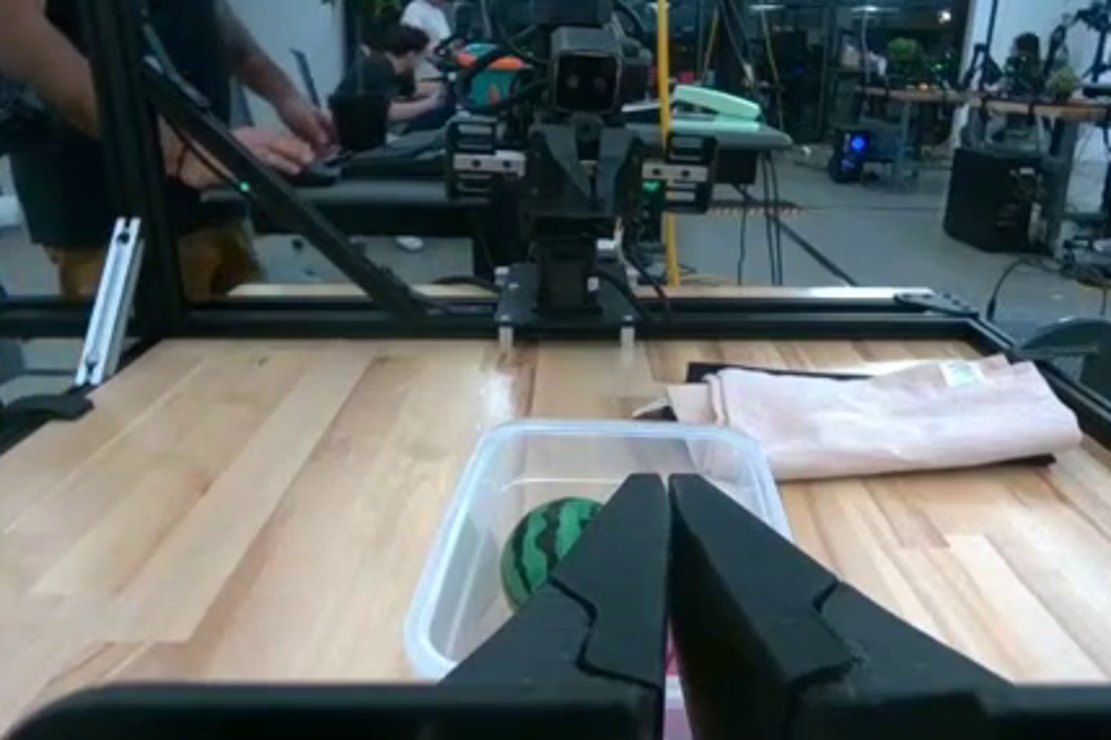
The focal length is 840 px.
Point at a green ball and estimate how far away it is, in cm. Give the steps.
Position in the image: (545, 534)
Edge pixels: (503, 586), (577, 496)
Size in pixels = √((577 - 503)² + (586 - 496)²) = 117 px
True size ≈ 4.7 cm
Depth = focal length × true size / size in pixels = 840 × 4.7 / 117 = 33.7 cm
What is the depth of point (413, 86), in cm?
152.1
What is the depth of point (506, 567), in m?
0.34
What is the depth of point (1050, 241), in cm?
453.4
